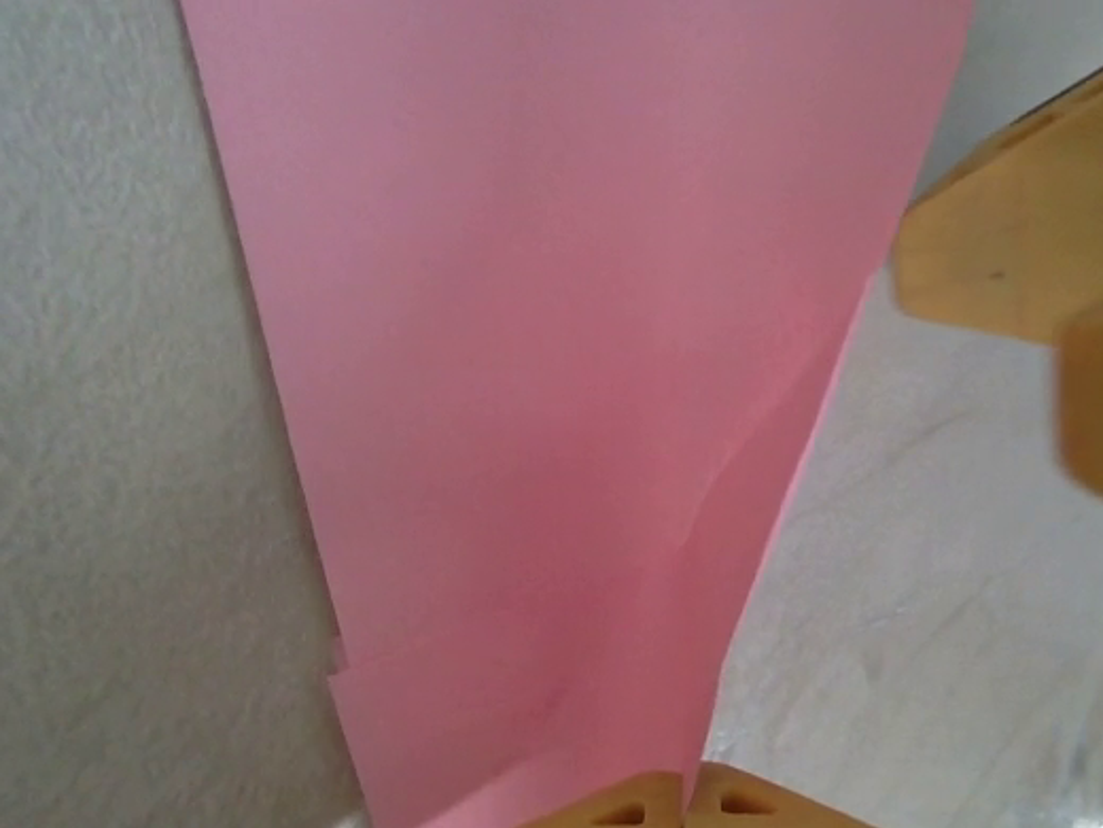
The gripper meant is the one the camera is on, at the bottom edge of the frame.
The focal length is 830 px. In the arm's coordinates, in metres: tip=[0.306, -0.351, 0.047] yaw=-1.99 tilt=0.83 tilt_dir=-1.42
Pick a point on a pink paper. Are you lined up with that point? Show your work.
Pink paper: pixel (563, 240)
Spot straight below the gripper: (535, 737)
Error right in the picture: about 0.003 m
Error up in the picture: about 0.068 m
Picture right, in the arm's axes = (cos(yaw), sin(yaw)) = (cos(-1.99), sin(-1.99)) = (-0.407, -0.913)
Picture up, in the arm's axes = (-sin(yaw), cos(yaw)) = (0.913, -0.407)
Move = error right * picture right + error up * picture up = 0.003 * (-0.407, -0.913) + 0.068 * (0.913, -0.407) = (0.061, -0.030) m
Target = tip + move = (0.306, -0.351) + (0.061, -0.030) = (0.367, -0.381) m
Distance to move = sqrt(0.061^2 + (-0.030)^2) = 0.068 m
Lined up (within 0.02 m)? 0.068 >= 0.02, so no
